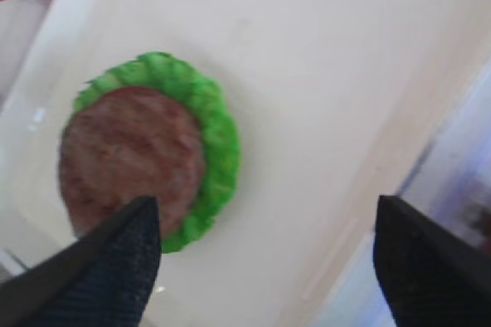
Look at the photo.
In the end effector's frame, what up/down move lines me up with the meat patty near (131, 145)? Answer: 22 mm down
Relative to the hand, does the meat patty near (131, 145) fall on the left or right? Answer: Left
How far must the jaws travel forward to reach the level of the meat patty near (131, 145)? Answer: Around 114 mm
